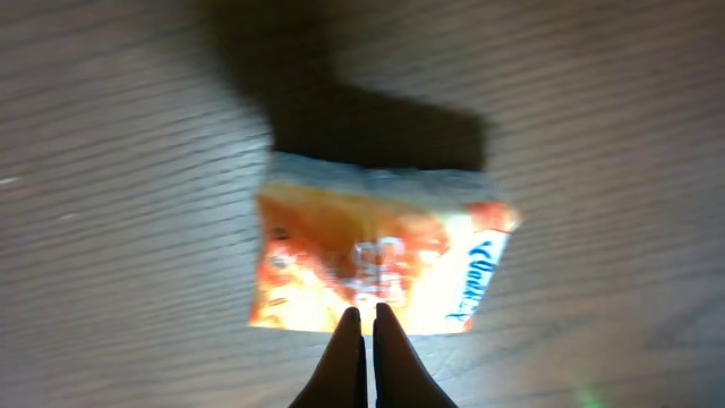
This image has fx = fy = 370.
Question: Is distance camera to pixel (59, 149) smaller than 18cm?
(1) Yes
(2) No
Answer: 1

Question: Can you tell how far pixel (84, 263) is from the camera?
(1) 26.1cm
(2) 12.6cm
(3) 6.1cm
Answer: 2

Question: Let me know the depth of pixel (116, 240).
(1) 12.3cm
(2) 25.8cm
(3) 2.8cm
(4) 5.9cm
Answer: 1

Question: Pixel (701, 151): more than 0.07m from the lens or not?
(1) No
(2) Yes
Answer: 2

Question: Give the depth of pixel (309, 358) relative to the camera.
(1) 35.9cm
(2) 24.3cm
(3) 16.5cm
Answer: 3

